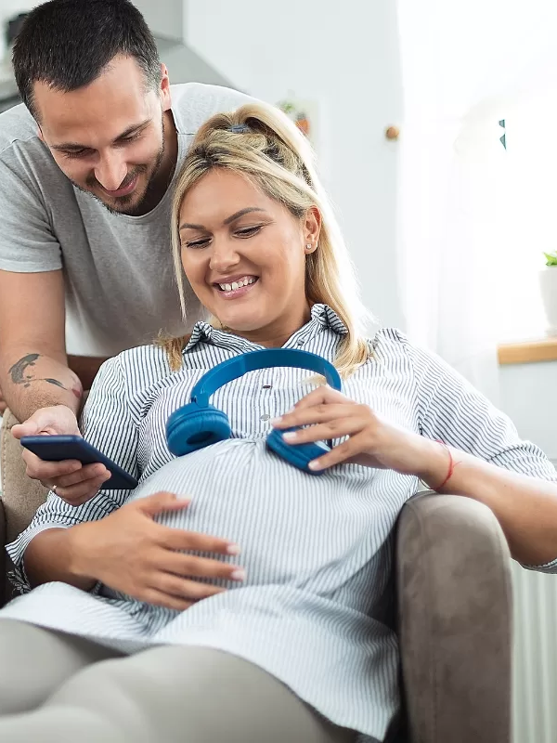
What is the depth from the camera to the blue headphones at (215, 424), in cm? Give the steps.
Opposite edges: (167, 446), (328, 447)
True size across the line of sight ≈ 19.1 cm
Apparent size = sqrt((328 - 167)^2 + (447 - 446)^2) = 161 px
Focal length ≈ 950 px
Depth = focal length * true size / apparent size = 950 * 19.1 / 161 = 112.7 cm
